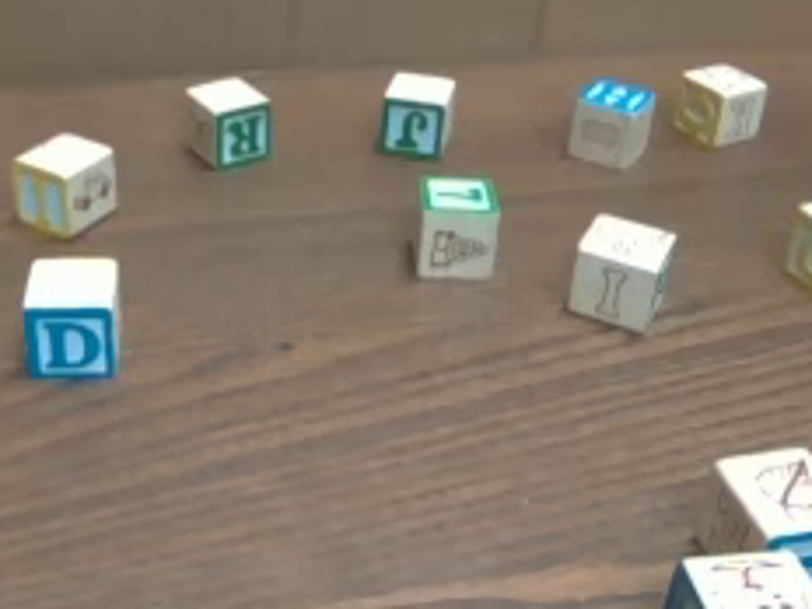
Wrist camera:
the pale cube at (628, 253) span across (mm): 34
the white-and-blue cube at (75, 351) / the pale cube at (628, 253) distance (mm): 202
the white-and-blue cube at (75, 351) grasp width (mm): 31
